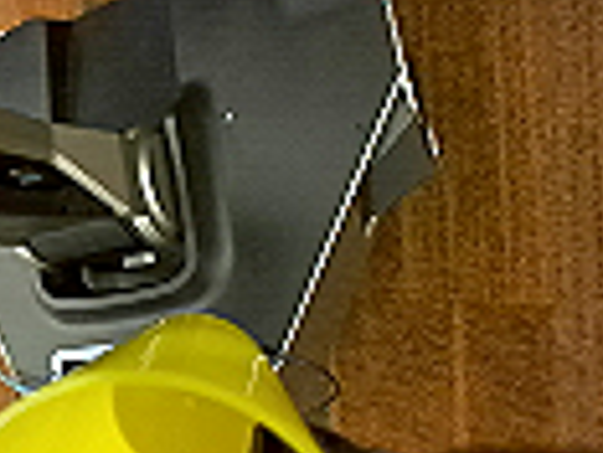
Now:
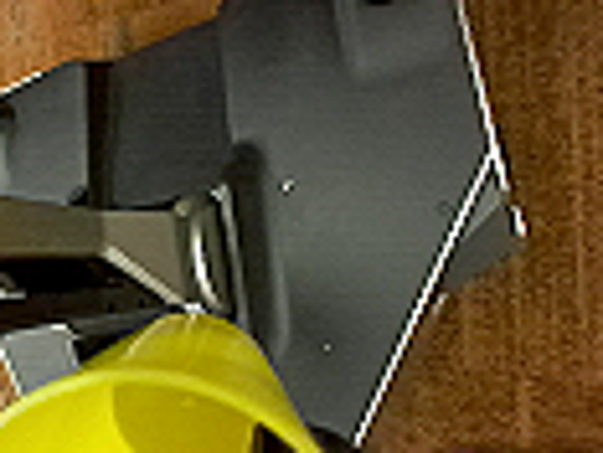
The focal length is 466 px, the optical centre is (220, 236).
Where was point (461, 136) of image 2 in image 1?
[375, 69]
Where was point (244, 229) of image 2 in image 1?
[189, 156]
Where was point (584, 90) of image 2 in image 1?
[506, 37]
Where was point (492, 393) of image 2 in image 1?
[430, 320]
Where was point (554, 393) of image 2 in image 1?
[483, 315]
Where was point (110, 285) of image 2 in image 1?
[61, 192]
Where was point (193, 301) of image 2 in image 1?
[141, 213]
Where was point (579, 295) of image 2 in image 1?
[503, 226]
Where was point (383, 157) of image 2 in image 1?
[310, 87]
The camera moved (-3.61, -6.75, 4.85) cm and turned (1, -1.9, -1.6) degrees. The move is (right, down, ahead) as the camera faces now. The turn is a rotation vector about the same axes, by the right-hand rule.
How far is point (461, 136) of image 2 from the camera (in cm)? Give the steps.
Match in image 1: (375, 69)
Lens distortion: small
Corrected for the turn = (375, 69) rotated by (-1, 1.9, 1.6) degrees = (396, 81)
Disparity in x = 396 - 461 = -65 px
Pixels from centre = 396 - 220 = 176 px
Depth = (focal length * move right - pixels from centre * move ahead) / disparity = (466 * (-3.61) - 176 * 4.85) / (-65) = (-1682.26 - 853.6) / (-65) = -2535.86 / (-65) = 39.0 cm
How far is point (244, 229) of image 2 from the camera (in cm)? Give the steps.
Match in image 1: (189, 156)
Lens distortion: small
Corrected for the turn = (189, 156) rotated by (-1, 1.9, 1.6) degrees = (207, 164)
Disparity in y = 164 - 229 = -65 px
Pixels from centre = 164 - 236 = -72 px
Depth = (focal length * move down - pixels from centre * move ahead) / disparity = (466 * (-6.75) - (-72) * 4.85) / (-65) = (-3145.5 - (-349.2)) / (-65) = -2796.3 / (-65) = 43.0 cm
